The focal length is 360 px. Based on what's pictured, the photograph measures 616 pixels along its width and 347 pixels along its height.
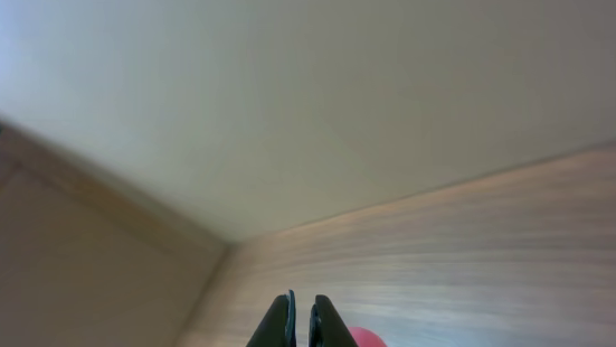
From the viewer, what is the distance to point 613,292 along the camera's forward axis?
0.263 meters

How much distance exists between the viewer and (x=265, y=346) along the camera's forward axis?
0.065 m

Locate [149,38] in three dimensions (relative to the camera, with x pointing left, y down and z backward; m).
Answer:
(0.204, -0.173, -0.463)

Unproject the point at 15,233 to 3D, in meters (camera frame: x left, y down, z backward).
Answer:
(0.759, 0.155, -0.918)

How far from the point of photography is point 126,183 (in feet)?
3.376

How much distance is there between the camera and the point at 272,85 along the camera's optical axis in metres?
0.449

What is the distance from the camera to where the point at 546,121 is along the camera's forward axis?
34.2 cm

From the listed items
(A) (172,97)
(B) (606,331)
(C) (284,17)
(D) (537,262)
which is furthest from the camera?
(A) (172,97)

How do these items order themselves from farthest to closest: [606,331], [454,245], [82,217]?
[82,217] → [454,245] → [606,331]

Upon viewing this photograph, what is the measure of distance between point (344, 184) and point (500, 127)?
256 mm

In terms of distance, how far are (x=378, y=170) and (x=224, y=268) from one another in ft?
2.280

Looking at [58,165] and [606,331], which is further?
[58,165]

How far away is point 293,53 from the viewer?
1.287 feet

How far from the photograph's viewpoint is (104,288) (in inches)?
38.39

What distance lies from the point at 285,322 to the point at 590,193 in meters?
0.352

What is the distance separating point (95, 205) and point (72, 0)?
71.2 cm

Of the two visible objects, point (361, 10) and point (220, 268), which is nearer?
point (361, 10)

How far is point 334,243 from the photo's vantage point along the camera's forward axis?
0.627 m

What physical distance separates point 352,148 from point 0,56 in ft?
2.270

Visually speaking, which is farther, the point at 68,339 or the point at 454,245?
the point at 68,339

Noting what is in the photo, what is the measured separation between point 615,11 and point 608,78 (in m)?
0.059

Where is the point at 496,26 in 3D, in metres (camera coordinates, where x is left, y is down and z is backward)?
(-0.150, -0.116, -0.288)

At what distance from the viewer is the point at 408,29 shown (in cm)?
31.9
